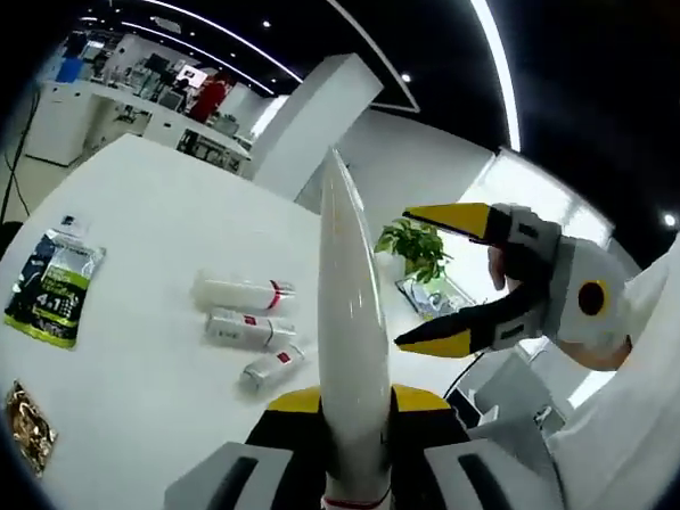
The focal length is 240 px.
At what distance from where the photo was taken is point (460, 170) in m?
2.56

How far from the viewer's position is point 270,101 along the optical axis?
207.83 inches

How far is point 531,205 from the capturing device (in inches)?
79.78

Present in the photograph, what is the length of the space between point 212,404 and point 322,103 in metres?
2.99

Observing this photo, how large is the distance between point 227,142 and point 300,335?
8.478 feet

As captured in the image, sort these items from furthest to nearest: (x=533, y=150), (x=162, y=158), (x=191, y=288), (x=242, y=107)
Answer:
1. (x=242, y=107)
2. (x=533, y=150)
3. (x=162, y=158)
4. (x=191, y=288)

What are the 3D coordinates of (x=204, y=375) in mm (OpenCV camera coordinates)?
(-138, 116, 191)

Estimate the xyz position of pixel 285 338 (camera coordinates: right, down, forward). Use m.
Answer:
(-0.073, 0.108, 0.296)

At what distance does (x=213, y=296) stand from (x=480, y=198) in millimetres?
2838

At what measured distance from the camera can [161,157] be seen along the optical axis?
0.61 m

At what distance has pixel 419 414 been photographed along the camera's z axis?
0.221ft

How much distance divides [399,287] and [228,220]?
2.718 ft

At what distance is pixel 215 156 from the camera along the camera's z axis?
3294mm

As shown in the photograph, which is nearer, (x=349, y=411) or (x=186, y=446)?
(x=349, y=411)

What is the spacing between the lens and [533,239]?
12.6cm

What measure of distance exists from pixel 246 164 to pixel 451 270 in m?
2.78

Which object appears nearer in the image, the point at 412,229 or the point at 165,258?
the point at 165,258

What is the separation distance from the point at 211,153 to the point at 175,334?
4.11 metres

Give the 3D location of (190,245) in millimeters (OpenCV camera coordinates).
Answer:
(-261, -22, 363)

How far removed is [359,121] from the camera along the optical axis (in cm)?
364.1

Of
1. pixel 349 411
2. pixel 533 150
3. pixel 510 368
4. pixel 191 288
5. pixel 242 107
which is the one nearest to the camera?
pixel 349 411

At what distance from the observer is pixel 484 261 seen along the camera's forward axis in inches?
87.46

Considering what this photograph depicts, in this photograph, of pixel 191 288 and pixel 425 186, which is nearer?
pixel 191 288
